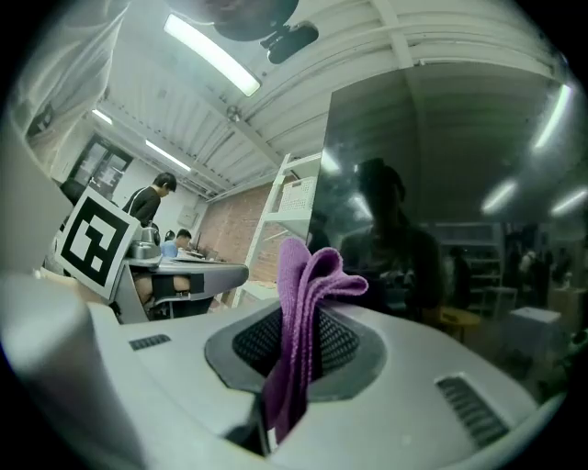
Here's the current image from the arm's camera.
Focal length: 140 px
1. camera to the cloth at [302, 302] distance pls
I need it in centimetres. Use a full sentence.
The depth of the cloth at [302, 302] is 8.7 centimetres.
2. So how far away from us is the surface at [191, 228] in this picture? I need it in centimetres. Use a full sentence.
Relative to the camera, the surface at [191, 228] sits at a depth of 422.5 centimetres.
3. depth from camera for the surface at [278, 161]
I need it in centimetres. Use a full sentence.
Measured from the camera, the surface at [278, 161] is 221.2 centimetres away.
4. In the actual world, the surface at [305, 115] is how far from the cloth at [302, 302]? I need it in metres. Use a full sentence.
distance from the surface at [305, 115] to the cloth at [302, 302] is roughly 2.006 metres
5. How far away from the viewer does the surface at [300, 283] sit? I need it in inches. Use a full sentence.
The depth of the surface at [300, 283] is 3.6 inches.
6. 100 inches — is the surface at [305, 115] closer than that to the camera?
Yes.
